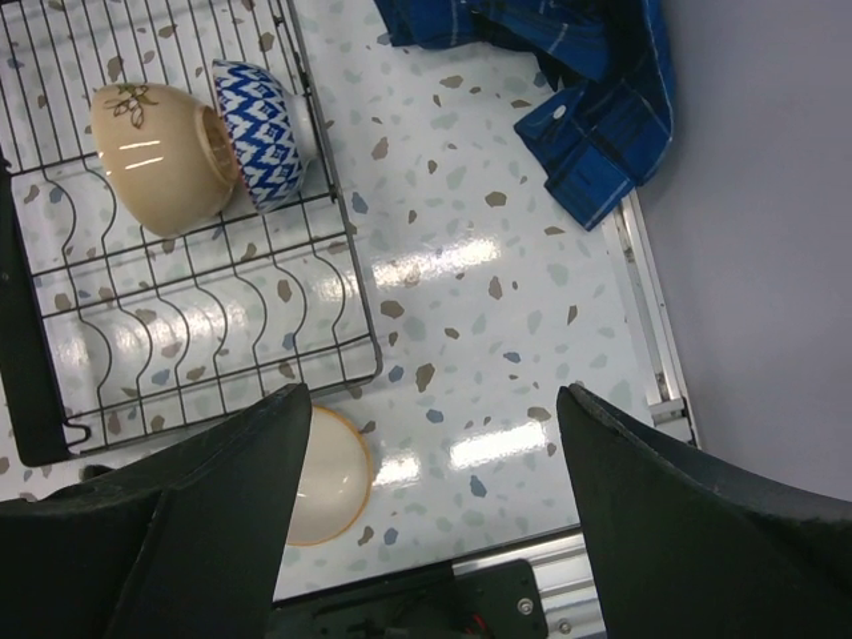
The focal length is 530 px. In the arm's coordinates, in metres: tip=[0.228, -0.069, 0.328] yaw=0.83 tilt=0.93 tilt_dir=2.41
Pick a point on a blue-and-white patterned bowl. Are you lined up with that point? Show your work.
Blue-and-white patterned bowl: at (268, 120)
Spot straight below the gripper: (441, 367)
Error right in the picture ≈ -0.119 m
Error up in the picture ≈ 0.173 m
Picture right, in the arm's axes = (cos(yaw), sin(yaw)) = (cos(0.83), sin(0.83)) = (0.675, 0.738)
Picture up, in the arm's axes = (-sin(yaw), cos(yaw)) = (-0.738, 0.675)
Move = error right × picture right + error up × picture up = -0.119 × (0.675, 0.738) + 0.173 × (-0.738, 0.675) = (-0.208, 0.029) m
Goal = tip + move = (0.228, -0.069) + (-0.208, 0.029) = (0.020, -0.040) m
Length of the move = √((-0.208)² + 0.029²) = 0.210 m
Lined up (within 0.02 m)? 0.210 ≥ 0.02, so no
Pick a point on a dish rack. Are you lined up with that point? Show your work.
Dish rack: at (137, 336)
Spot straight below the gripper: (441, 367)
Error right in the picture ≈ -0.274 m
Error up in the picture ≈ 0.027 m
Picture right, in the arm's axes = (cos(yaw), sin(yaw)) = (cos(0.83), sin(0.83)) = (0.675, 0.738)
Picture up, in the arm's axes = (-sin(yaw), cos(yaw)) = (-0.738, 0.675)
Move = error right × picture right + error up × picture up = -0.274 × (0.675, 0.738) + 0.027 × (-0.738, 0.675) = (-0.205, -0.184) m
Goal = tip + move = (0.228, -0.069) + (-0.205, -0.184) = (0.023, -0.253) m
Length of the move = √((-0.205)² + (-0.184)²) = 0.275 m
Lined up (within 0.02 m)? 0.275 ≥ 0.02, so no
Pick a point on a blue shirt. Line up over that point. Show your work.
Blue shirt: at (599, 139)
Spot straight below the gripper: (441, 367)
Error right in the picture ≈ 0.132 m
Error up in the picture ≈ 0.189 m
Picture right, in the arm's axes = (cos(yaw), sin(yaw)) = (cos(0.83), sin(0.83)) = (0.675, 0.738)
Picture up, in the arm's axes = (-sin(yaw), cos(yaw)) = (-0.738, 0.675)
Move = error right × picture right + error up × picture up = 0.132 × (0.675, 0.738) + 0.189 × (-0.738, 0.675) = (-0.050, 0.225) m
Goal = tip + move = (0.228, -0.069) + (-0.050, 0.225) = (0.178, 0.156) m
Length of the move = √((-0.050)² + 0.225²) = 0.230 m
Lined up already (within 0.02 m)? 0.230 ≥ 0.02, so no
